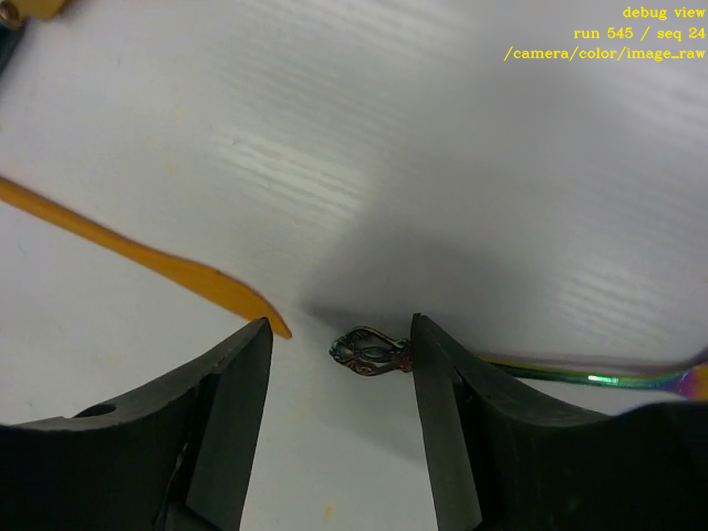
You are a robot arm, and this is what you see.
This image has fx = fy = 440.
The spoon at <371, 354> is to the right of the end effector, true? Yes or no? Yes.
